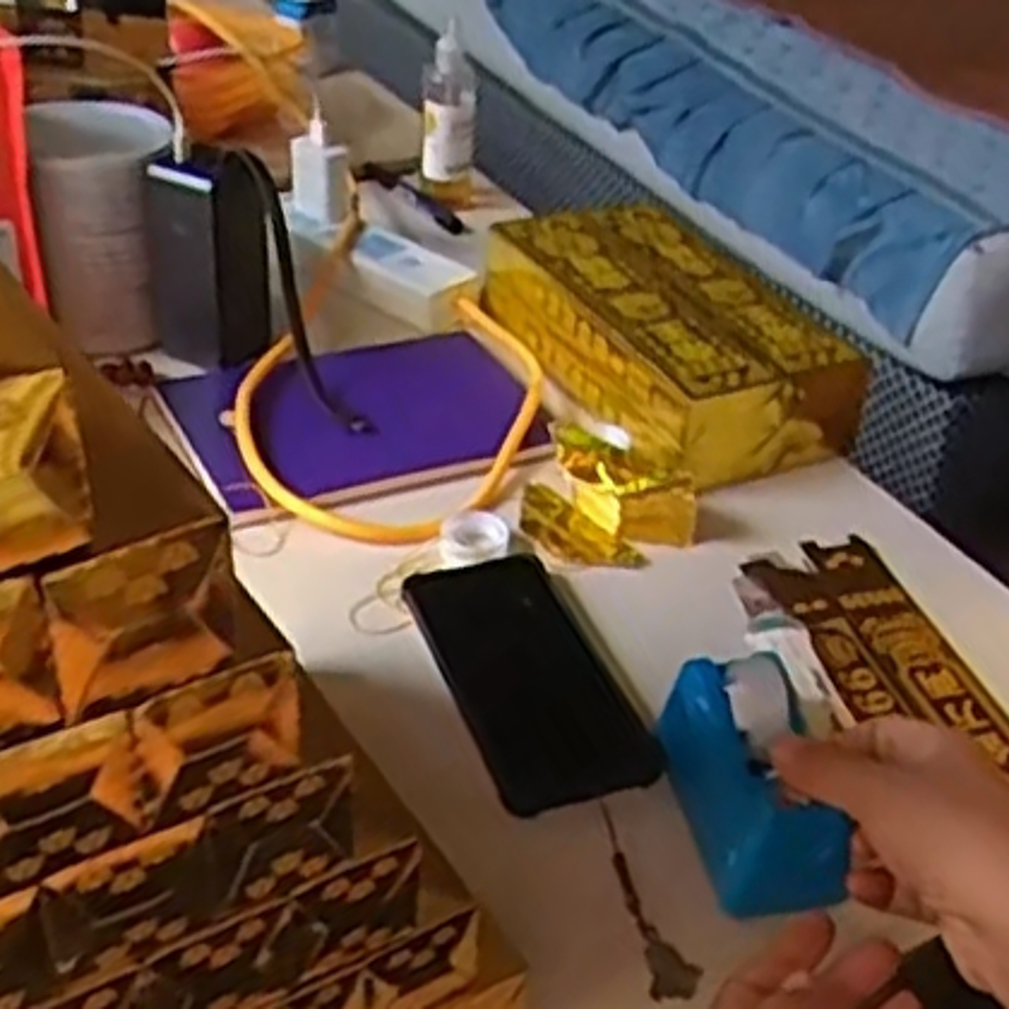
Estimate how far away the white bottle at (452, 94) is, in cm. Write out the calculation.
Endpoints: (452, 19), (447, 187)
True span ~ 13.1 cm
Span in the image = sqrt((452 - 447)**2 + (187 - 19)**2) = 168 px
Focal length ~ 1400 px
Depth = focal length * true span / span in the image = 1400 * 13.1 / 168 = 109.2 cm
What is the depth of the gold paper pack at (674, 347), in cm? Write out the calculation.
Endpoints: (497, 223), (832, 457)
True span ~ 26.7 cm
Span in the image = sqrt((832 - 497)**2 + (457 - 223)**2) = 409 px
Depth = focal length * true span / span in the image = 1400 * 26.7 / 409 = 91.4 cm
